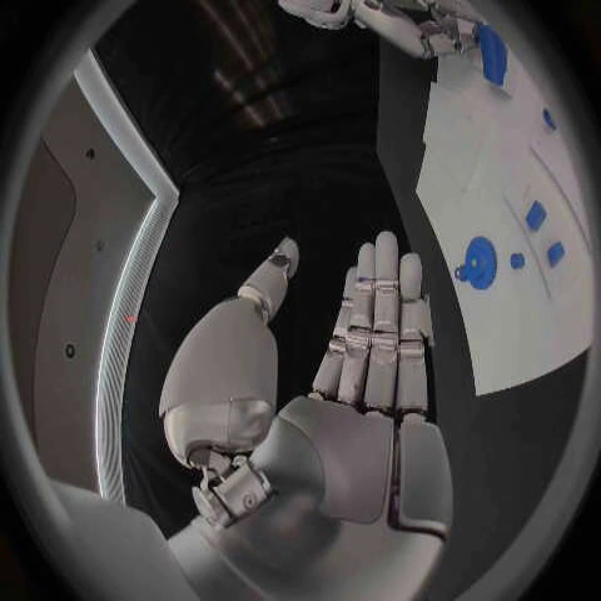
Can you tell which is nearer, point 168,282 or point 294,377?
point 294,377

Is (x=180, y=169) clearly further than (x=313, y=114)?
Yes

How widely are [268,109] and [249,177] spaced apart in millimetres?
428

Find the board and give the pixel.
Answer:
[501, 326]

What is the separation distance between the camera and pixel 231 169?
124.4 centimetres

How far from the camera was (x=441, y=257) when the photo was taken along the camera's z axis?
0.922ft

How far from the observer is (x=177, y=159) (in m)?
1.13

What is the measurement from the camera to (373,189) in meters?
0.84

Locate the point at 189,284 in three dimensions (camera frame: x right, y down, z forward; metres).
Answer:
(-0.690, -0.076, 0.917)

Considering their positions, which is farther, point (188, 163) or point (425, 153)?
point (188, 163)

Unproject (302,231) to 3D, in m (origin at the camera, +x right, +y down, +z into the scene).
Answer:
(0.000, -0.282, 0.844)

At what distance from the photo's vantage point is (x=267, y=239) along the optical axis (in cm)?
87.6

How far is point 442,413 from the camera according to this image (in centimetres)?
27.3

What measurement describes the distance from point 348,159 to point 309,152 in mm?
297

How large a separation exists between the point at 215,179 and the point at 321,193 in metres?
1.01

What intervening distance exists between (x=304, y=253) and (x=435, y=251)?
57.2cm

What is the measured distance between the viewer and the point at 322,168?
0.98 m

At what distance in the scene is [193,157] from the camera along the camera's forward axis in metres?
1.14
